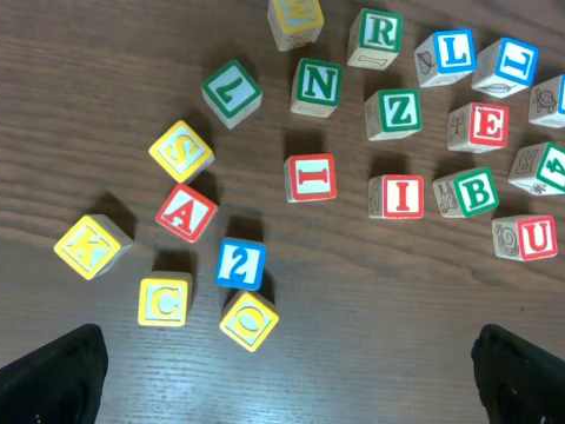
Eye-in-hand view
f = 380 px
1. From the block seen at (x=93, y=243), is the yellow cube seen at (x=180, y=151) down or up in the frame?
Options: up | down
up
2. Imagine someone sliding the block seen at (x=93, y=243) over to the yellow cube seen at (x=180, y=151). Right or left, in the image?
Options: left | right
right
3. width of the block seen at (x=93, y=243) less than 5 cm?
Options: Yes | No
Yes
